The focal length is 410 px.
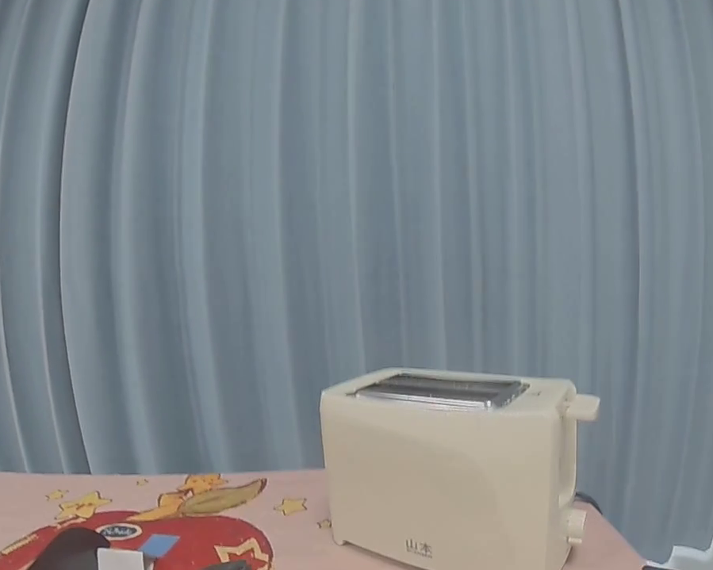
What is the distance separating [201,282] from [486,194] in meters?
0.753

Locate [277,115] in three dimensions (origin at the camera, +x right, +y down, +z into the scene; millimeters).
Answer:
(-205, -428, 1045)

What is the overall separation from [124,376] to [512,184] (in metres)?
1.160

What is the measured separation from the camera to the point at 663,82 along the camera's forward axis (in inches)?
38.99

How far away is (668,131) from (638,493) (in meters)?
1.137

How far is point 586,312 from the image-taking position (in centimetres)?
99.3

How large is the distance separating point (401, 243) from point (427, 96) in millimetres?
389

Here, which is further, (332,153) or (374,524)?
(332,153)

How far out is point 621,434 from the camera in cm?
98.9

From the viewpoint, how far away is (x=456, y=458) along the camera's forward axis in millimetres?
281

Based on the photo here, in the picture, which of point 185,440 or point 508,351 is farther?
point 185,440

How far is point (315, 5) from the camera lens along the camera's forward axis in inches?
41.97

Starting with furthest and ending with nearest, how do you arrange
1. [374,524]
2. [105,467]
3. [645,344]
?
[105,467], [645,344], [374,524]

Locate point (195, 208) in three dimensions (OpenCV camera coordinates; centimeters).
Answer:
(-41.3, -20.1, 106.7)

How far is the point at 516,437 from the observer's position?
258 millimetres

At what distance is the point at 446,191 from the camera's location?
101.9 cm

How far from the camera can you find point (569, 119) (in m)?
1.002

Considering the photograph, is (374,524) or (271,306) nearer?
(374,524)

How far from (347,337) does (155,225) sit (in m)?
0.603

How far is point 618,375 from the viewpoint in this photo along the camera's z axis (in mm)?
994

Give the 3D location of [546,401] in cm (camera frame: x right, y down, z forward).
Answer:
(14.2, 8.6, 27.8)

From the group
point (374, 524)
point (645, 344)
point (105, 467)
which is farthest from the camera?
point (105, 467)

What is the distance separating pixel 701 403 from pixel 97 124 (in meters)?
1.992
